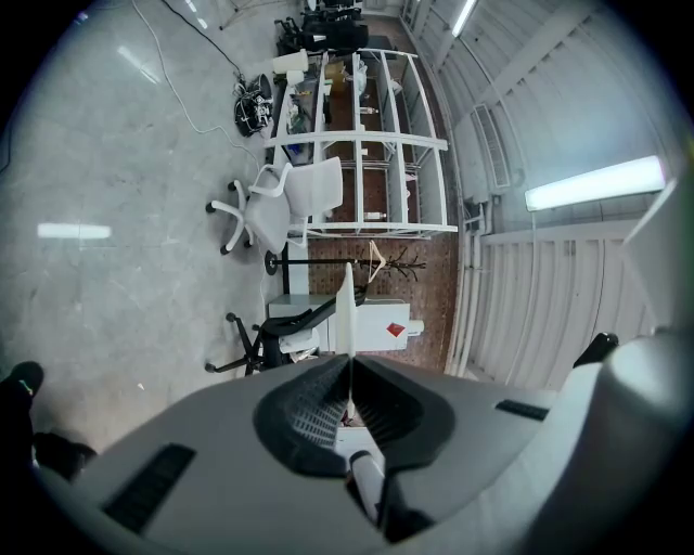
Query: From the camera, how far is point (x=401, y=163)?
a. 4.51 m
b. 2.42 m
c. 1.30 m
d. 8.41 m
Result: c
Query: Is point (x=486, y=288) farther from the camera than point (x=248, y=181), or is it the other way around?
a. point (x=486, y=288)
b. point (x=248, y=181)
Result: a
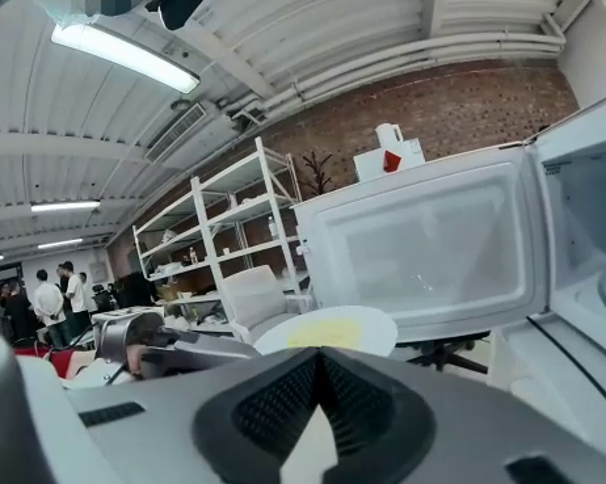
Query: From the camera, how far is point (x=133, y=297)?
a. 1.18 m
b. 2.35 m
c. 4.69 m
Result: b
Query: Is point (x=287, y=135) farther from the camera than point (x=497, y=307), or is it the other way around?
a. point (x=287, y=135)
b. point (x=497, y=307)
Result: a
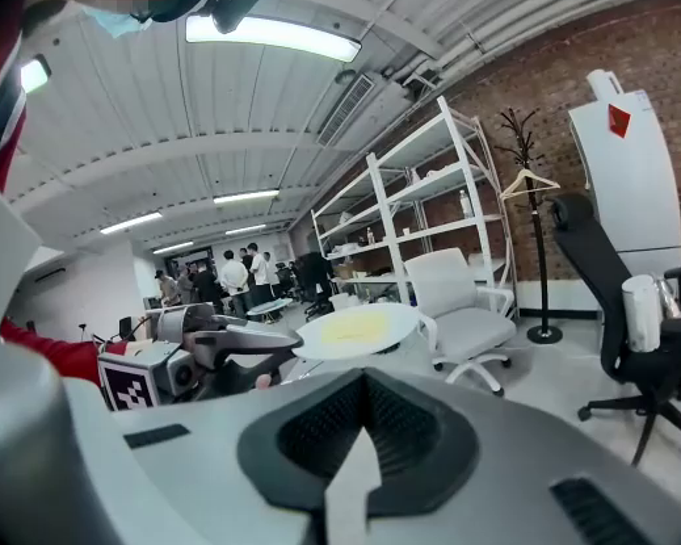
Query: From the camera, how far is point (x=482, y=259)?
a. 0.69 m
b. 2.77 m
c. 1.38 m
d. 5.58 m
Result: c
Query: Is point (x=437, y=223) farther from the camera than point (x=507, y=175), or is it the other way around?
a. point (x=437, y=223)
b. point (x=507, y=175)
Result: a
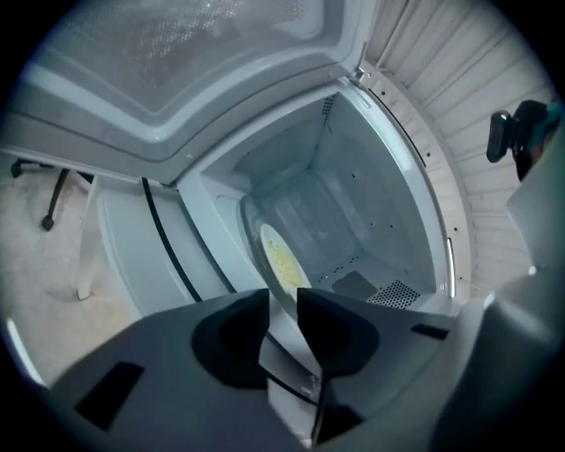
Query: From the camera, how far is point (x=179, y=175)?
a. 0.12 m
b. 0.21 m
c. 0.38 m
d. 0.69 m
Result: a
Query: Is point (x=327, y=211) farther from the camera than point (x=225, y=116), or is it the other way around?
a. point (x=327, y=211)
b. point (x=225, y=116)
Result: a
